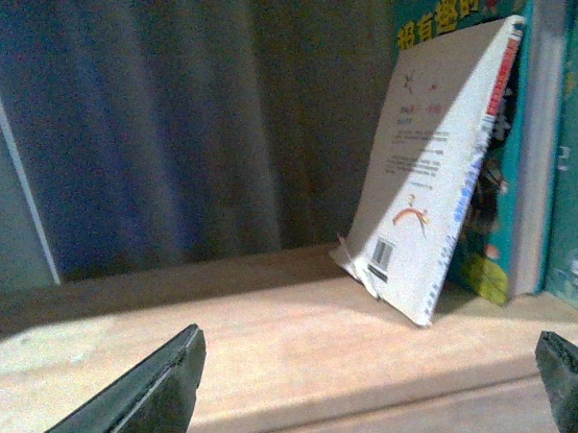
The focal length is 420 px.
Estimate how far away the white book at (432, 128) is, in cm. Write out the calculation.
Real span: about 20.4 cm
Opposite edges: (378, 298), (464, 29)
Apparent span = sqrt((464 - 378)^2 + (298 - 29)^2) = 282 px
Depth = focal length * real span / apparent span = 420 * 20.4 / 282 = 30.4 cm
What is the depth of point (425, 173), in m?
0.31
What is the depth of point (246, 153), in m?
0.58
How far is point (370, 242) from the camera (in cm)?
36.4
